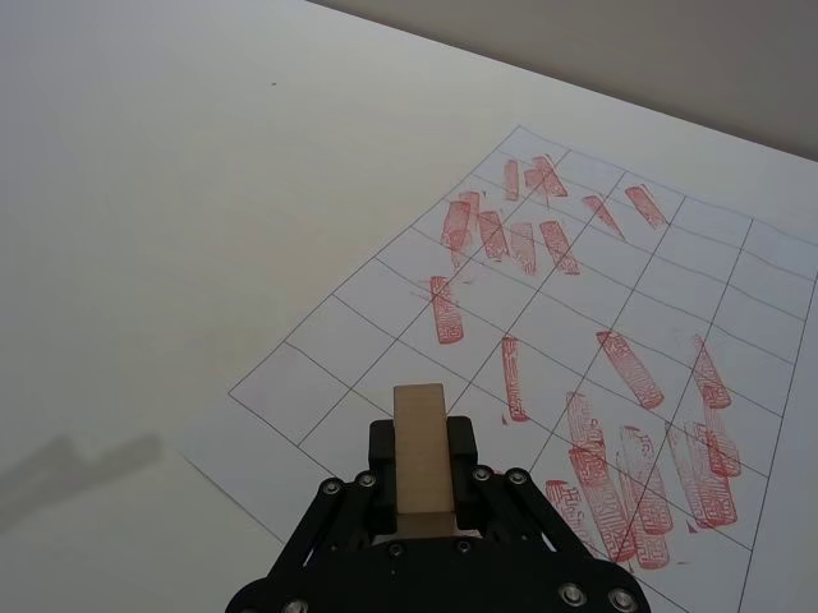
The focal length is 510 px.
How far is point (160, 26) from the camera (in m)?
0.401
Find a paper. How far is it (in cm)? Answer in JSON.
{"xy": [609, 319], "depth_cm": 23.7}
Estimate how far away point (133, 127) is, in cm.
31.8
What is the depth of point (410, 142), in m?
0.315
